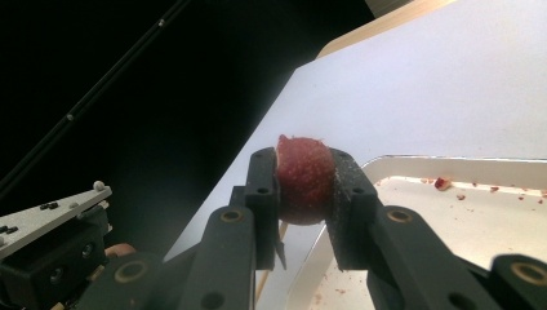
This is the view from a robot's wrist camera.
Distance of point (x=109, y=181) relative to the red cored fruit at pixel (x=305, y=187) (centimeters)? 110.3
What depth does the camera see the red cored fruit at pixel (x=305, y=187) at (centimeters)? 8.7
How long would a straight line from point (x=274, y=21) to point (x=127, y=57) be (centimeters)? 59.1
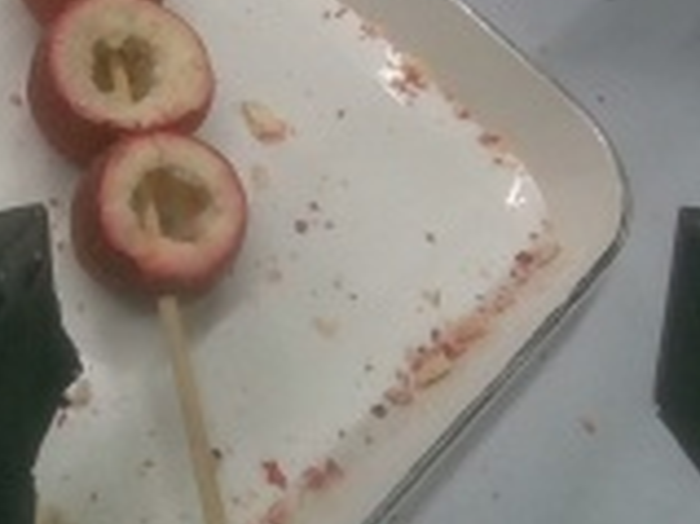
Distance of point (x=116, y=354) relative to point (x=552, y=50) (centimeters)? 14.7
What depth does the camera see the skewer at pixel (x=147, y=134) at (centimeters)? 15.0
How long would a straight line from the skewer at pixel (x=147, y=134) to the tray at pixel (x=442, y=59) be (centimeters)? 8.8
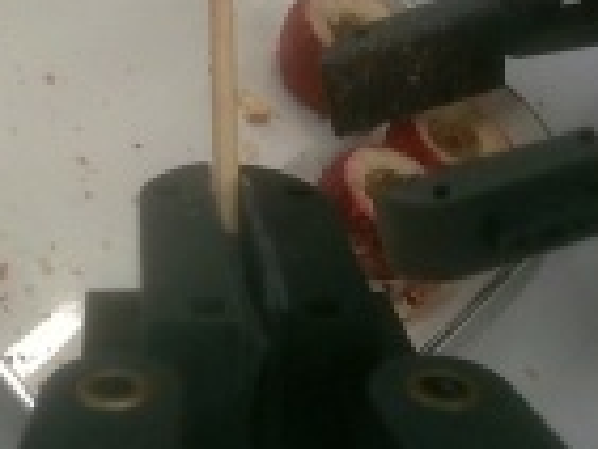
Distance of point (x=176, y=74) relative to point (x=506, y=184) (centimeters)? 8.6
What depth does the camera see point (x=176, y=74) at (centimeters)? 21.5
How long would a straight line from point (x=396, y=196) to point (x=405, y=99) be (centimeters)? 4.8
